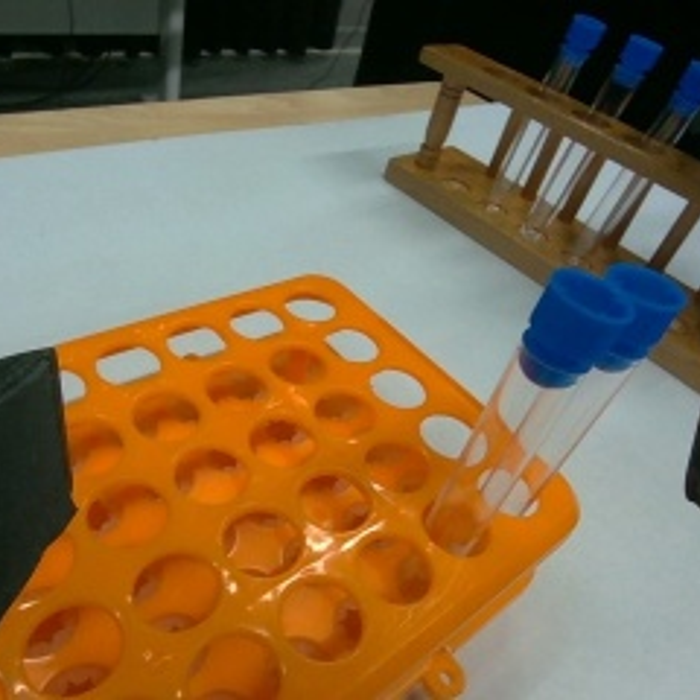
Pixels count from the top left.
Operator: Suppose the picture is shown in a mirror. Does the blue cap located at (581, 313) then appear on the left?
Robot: yes
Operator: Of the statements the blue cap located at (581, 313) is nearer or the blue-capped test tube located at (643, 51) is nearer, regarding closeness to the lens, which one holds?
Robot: the blue cap is nearer
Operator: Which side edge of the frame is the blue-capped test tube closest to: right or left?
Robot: right
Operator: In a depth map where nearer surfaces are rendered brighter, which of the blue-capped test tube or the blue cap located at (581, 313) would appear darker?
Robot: the blue-capped test tube
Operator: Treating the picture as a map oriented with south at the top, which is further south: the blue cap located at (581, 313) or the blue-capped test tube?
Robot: the blue-capped test tube
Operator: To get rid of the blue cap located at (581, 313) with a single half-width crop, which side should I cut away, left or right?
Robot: right
